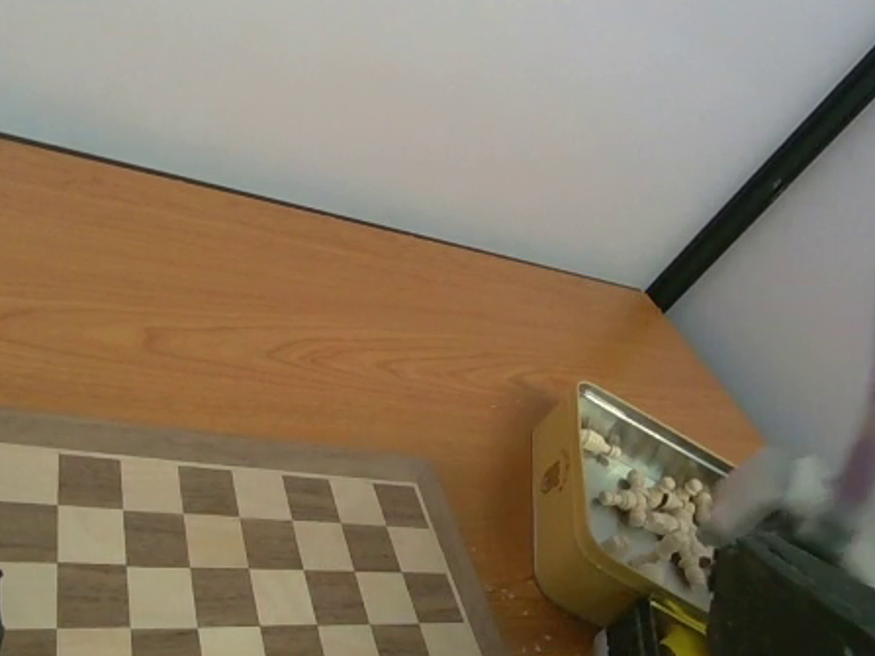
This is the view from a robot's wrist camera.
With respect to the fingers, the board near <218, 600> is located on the left.
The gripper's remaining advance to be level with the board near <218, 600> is 8 in.
